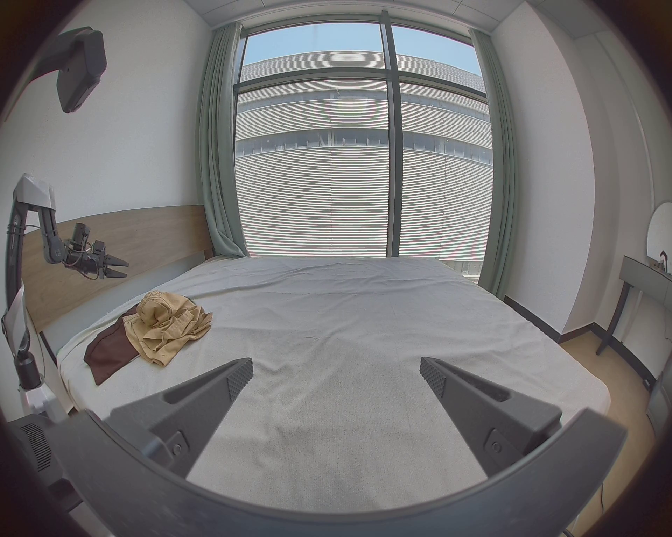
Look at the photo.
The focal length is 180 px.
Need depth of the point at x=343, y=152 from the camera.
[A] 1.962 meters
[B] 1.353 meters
[B] 1.353 meters
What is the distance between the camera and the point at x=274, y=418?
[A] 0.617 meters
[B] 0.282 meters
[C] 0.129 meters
[B] 0.282 meters
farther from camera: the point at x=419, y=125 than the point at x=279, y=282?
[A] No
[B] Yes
[B] Yes
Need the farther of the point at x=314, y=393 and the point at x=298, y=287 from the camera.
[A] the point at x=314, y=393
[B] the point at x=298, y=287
[B] the point at x=298, y=287
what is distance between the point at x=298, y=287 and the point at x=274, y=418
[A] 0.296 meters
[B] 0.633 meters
[B] 0.633 meters
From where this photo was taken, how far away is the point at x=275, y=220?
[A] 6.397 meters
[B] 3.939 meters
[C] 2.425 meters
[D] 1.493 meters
[D] 1.493 meters
